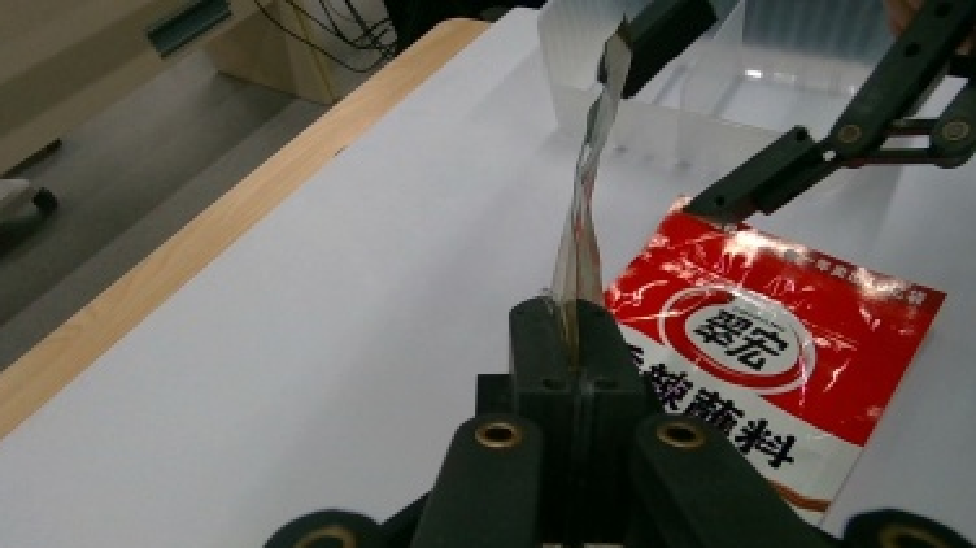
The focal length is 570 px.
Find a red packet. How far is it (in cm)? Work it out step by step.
Position in the image: (774, 333)
Opposite edges: (626, 268), (880, 409)
Size in pixels = sqrt((880 - 626)**2 + (409 - 268)**2) = 291 px
Physical size ~ 15.4 cm
Distance from the camera = focal length * physical size / size in pixels = 570 * 15.4 / 291 = 30.2 cm
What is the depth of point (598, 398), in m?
0.081
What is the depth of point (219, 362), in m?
0.366
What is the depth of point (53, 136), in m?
1.161
